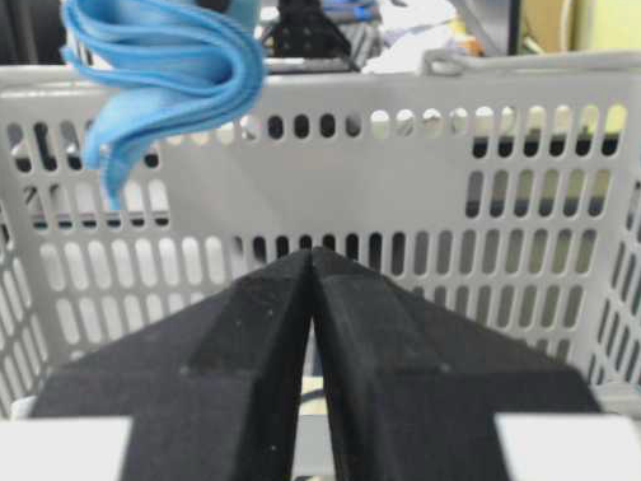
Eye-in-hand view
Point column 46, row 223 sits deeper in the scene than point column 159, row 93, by fifteen centimetres.
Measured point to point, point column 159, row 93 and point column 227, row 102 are three centimetres apart.
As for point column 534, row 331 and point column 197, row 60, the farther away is point column 534, row 331.
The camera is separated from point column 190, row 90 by thirty-three centimetres.
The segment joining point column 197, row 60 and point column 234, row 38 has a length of two centimetres.
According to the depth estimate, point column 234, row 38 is thirty-three centimetres from the camera.
